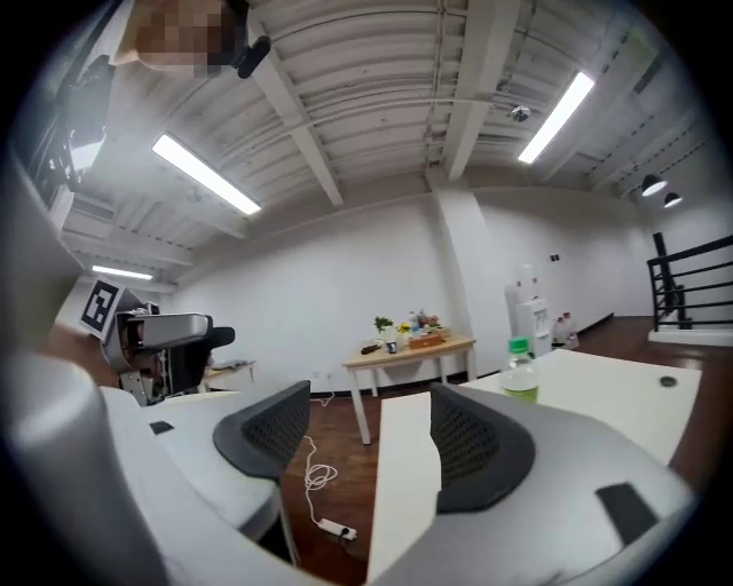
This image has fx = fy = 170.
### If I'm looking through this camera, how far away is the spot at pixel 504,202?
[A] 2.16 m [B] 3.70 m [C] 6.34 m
A

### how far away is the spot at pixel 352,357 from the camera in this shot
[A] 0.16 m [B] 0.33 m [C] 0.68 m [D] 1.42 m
D

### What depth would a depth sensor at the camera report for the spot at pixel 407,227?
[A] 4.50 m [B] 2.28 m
B

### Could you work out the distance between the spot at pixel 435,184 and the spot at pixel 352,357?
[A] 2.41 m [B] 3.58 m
A

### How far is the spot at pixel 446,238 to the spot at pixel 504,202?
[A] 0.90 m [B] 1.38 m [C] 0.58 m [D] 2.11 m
B

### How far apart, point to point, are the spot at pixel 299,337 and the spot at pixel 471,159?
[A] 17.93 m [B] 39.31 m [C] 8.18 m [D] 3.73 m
D

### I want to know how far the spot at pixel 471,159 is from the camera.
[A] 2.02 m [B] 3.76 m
A

